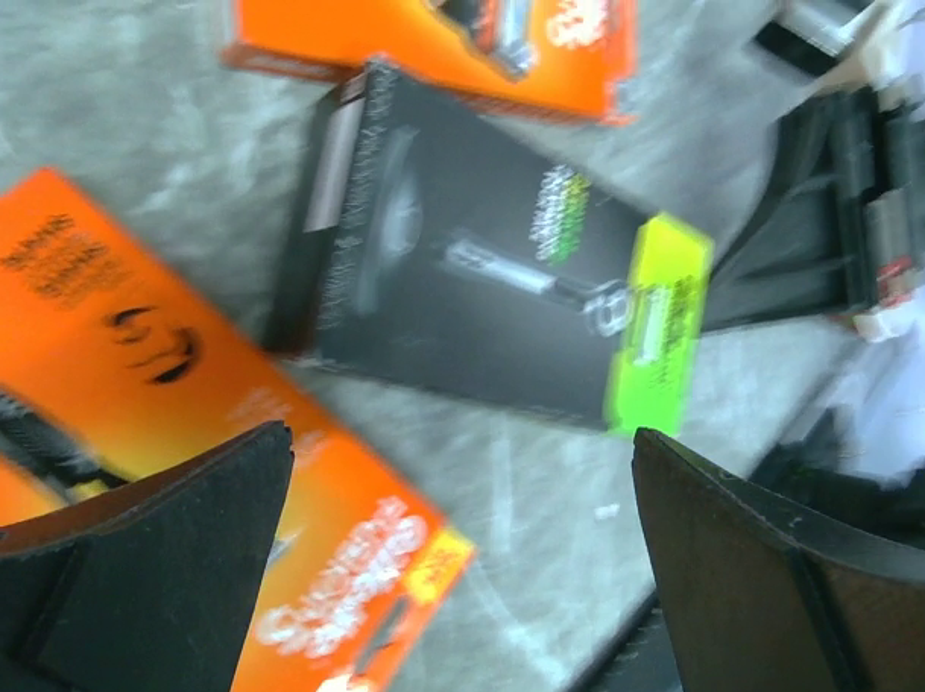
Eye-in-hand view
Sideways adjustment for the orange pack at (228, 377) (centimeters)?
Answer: left by 7
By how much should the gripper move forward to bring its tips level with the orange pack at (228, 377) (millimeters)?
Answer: 34
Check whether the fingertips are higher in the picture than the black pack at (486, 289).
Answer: Nope.
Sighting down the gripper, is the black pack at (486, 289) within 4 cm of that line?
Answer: Yep.
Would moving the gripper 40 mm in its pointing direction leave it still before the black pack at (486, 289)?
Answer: Yep.
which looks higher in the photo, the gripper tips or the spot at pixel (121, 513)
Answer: The gripper tips.
